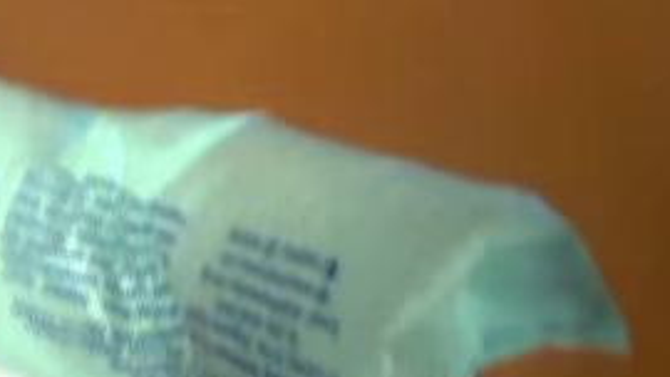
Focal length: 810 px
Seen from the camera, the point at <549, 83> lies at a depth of 292 millimeters.
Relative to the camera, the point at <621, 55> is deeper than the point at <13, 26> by 74 millimeters.
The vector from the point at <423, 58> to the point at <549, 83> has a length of 52 millimeters.
